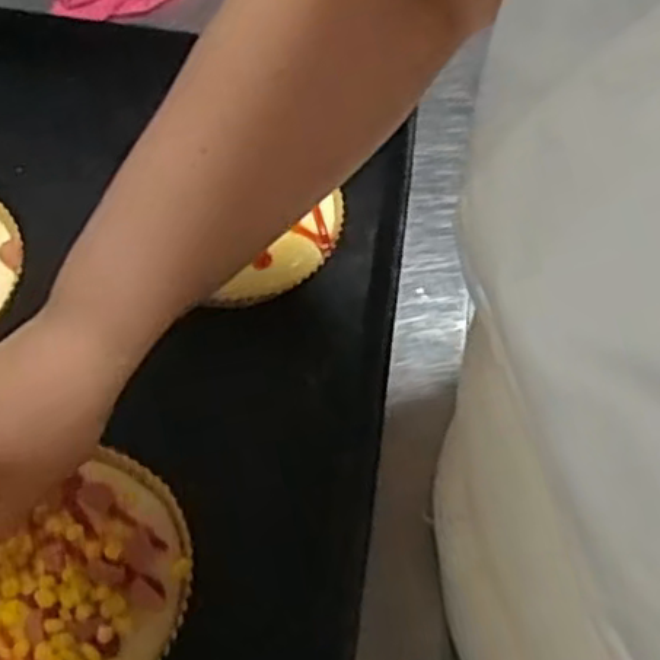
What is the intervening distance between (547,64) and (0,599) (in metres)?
0.349

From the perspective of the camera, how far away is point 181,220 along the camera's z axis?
14.33 inches

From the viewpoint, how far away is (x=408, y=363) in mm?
567

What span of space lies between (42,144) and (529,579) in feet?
1.505

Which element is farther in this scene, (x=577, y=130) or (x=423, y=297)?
(x=423, y=297)

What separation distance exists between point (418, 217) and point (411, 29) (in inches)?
10.46

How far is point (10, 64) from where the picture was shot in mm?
651

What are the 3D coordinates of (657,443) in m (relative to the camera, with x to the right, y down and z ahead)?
(0.070, 0.024, 0.211)

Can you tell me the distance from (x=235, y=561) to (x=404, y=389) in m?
0.137

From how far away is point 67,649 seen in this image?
426 millimetres

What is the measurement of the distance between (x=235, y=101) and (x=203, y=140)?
19mm

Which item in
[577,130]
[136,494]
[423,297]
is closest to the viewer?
[577,130]

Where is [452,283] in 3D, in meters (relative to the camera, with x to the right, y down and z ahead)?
(0.076, -0.031, 0.601)

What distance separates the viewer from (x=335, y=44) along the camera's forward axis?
0.353 m

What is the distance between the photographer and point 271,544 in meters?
0.522

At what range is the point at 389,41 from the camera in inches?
14.38

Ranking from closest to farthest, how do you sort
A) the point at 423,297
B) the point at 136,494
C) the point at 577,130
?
the point at 577,130
the point at 136,494
the point at 423,297

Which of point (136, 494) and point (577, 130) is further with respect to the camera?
point (136, 494)

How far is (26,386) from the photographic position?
0.360m

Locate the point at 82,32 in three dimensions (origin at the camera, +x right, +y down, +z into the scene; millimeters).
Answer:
(-182, -219, 665)

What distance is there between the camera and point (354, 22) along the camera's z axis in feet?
1.155

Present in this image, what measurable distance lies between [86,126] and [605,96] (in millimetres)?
498
